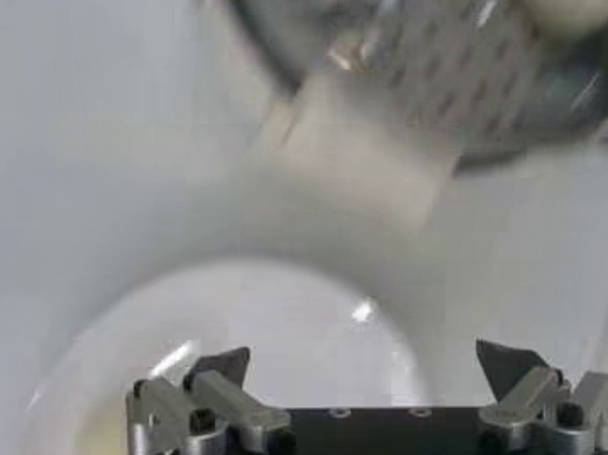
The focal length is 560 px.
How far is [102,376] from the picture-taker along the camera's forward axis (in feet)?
1.31

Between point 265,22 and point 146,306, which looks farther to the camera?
point 146,306

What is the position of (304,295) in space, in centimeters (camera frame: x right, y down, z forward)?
(0.1, 5.3, 43.6)

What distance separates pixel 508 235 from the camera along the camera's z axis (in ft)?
1.66

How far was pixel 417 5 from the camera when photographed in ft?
1.08

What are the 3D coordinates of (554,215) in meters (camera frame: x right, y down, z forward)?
(0.241, -0.011, 0.520)

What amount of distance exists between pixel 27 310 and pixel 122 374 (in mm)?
79

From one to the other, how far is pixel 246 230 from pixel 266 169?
0.168 ft

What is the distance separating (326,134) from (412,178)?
0.156 feet

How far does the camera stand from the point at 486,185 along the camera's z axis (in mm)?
501

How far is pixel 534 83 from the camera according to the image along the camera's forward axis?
1.155 feet

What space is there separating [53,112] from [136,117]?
0.06 metres

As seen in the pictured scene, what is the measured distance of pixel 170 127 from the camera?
42.9 cm

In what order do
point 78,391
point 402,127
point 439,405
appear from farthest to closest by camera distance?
1. point 439,405
2. point 78,391
3. point 402,127

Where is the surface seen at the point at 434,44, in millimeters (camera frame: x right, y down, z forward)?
(79, -110, 332)

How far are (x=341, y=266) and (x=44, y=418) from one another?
0.24 m

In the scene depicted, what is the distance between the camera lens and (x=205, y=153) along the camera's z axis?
0.44m

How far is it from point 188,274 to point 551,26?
0.984ft

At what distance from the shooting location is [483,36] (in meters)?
0.34

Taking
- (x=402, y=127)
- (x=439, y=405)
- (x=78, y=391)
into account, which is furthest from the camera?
(x=439, y=405)

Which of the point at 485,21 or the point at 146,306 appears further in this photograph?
the point at 146,306

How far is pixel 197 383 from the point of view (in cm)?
18.1

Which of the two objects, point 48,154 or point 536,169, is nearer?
point 48,154
